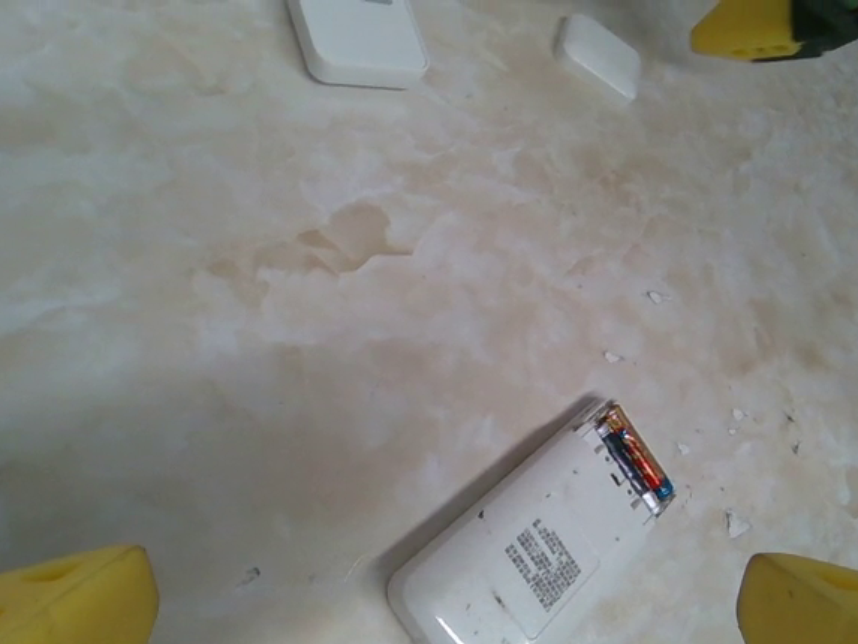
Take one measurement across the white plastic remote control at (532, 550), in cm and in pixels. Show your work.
Physical size ≈ 5.4 cm
Endpoints: (484, 495), (585, 612)
Size in the image = √((585 - 484)² + (612 - 495)²) = 155 px
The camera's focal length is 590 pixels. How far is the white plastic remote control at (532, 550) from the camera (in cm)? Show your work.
Distance = focal length × physical size / size in the image = 590 × 5.4 / 155 = 20.6 cm
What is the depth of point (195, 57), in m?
0.226
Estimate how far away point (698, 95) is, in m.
0.386
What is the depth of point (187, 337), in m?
0.191
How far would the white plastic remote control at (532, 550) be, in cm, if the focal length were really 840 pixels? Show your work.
Distance = focal length × physical size / size in the image = 840 × 5.4 / 155 = 29.3 cm
